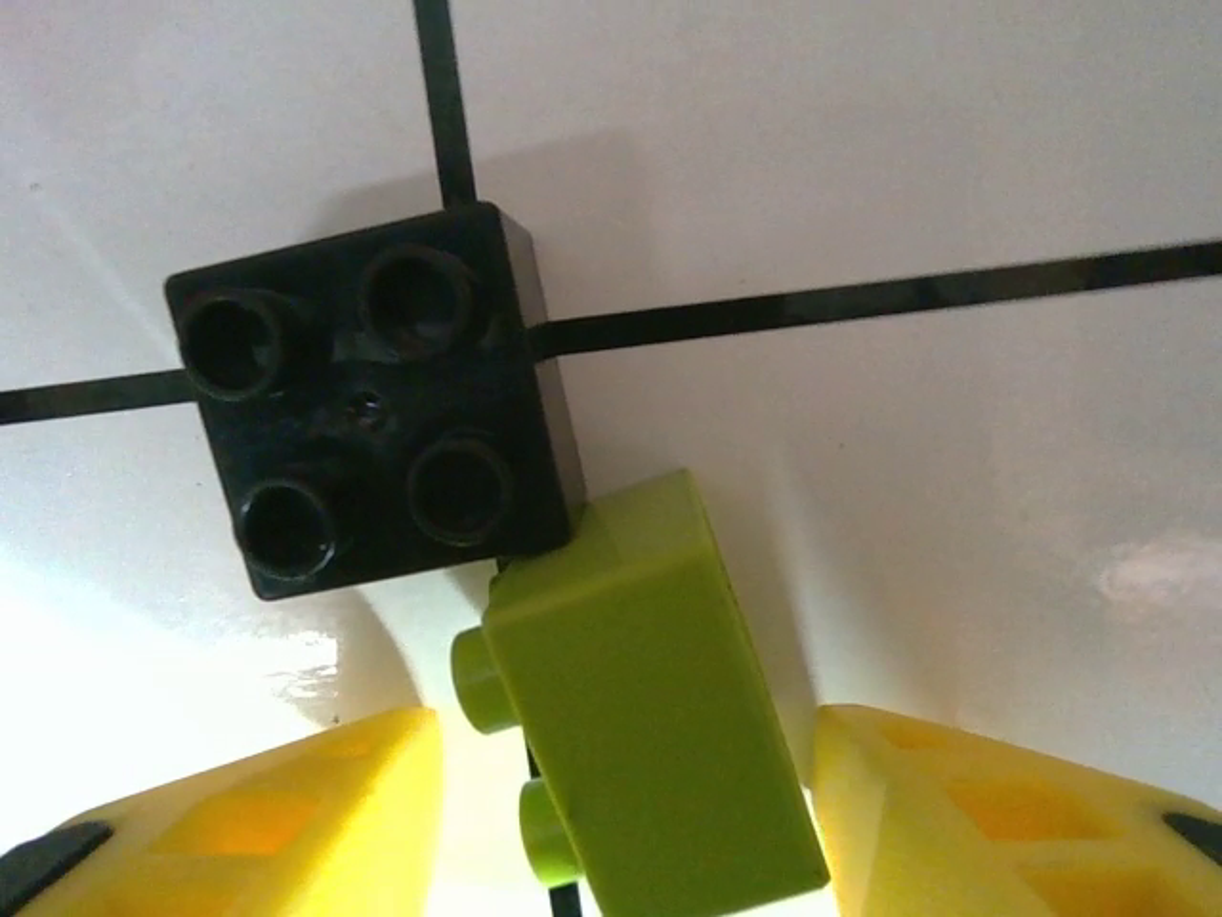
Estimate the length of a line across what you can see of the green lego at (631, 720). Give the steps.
Physical size ≈ 2.1 cm
Edge pixels: (534, 755), (761, 674)
Size in the image = √((761 − 534)² + (755 − 674)²) = 241 px
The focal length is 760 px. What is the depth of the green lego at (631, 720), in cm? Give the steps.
Distance from the camera = focal length × physical size / size in the image = 760 × 2.1 / 241 = 6.6 cm
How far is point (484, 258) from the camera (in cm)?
6.7
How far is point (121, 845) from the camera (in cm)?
6.1
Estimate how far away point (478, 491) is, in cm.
7.1
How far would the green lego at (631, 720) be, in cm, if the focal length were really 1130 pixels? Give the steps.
Distance from the camera = focal length × physical size / size in the image = 1130 × 2.1 / 241 = 9.8 cm
